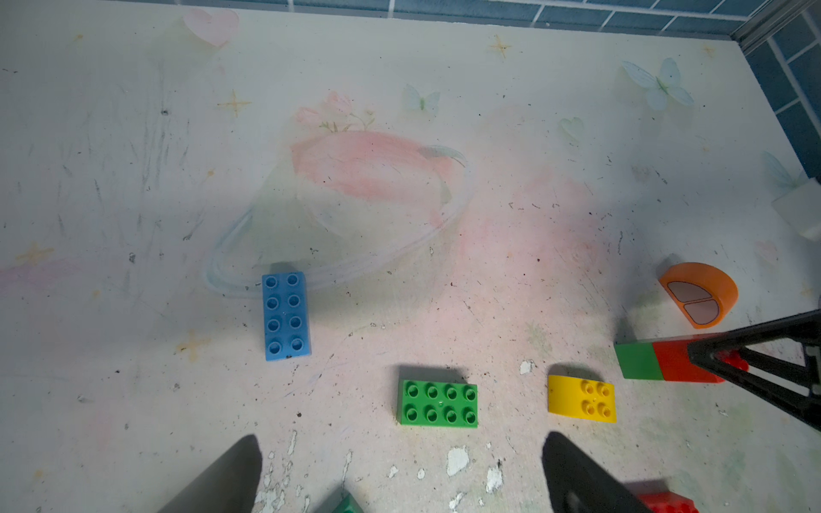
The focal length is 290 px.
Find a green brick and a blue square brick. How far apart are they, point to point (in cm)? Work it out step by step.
Green brick: pixel (443, 405), depth: about 23.0 cm
Blue square brick: pixel (283, 287), depth: about 23.0 cm
Difference across the image: about 15.4 cm
Depth difference = 23.0 - 23.0 = 0.0 cm
Total distance = sqrt(difference across the image^2 + depth difference^2) = sqrt(15.4^2 + 0.0^2) = 15.4 cm
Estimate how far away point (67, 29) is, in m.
0.272
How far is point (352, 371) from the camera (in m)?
0.243
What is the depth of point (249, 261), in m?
0.249
